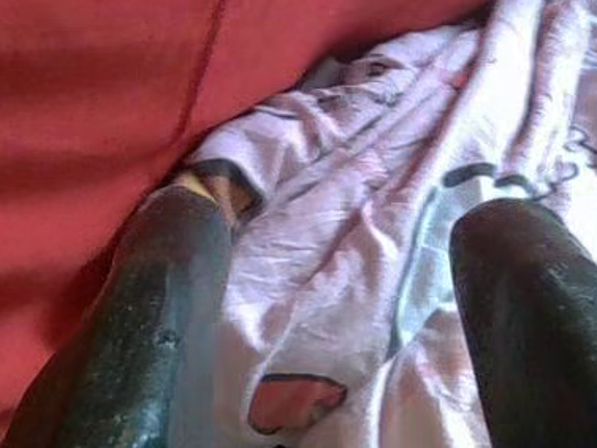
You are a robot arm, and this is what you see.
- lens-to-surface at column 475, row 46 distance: 19 in.
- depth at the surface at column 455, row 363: 15 in.
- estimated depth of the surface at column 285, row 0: 10 in.
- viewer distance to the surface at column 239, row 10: 9 in.
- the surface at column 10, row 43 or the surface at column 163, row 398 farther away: The surface at column 10, row 43.
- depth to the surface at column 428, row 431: 14 in.
